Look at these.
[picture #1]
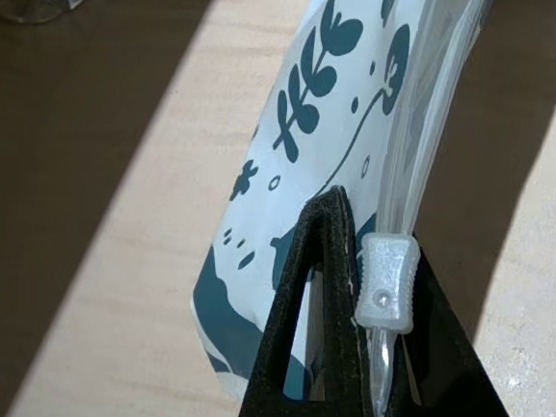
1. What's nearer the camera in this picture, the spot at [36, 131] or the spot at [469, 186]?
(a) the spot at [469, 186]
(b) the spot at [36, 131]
(a)
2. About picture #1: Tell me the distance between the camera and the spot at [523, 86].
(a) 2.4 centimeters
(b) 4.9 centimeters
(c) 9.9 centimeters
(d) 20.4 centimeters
(d)
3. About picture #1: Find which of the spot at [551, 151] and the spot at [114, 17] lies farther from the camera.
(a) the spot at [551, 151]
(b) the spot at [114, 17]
(b)
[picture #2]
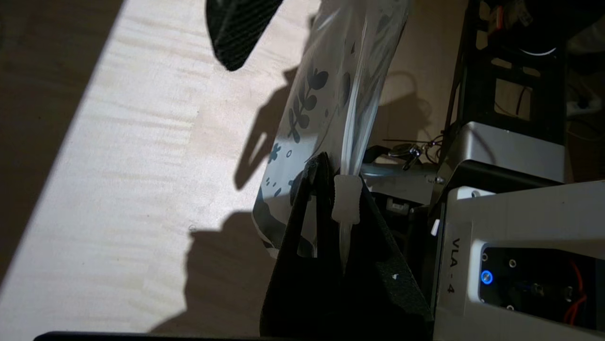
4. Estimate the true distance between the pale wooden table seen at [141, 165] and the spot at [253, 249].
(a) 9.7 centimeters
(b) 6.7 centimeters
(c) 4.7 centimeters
(a)
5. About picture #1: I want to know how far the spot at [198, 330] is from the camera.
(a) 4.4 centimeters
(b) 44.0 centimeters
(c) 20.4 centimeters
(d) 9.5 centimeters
(c)
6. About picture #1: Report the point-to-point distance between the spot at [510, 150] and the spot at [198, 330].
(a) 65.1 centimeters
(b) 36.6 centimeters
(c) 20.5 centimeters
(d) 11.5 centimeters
(d)
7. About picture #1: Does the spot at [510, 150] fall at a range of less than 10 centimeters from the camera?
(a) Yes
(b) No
(b)
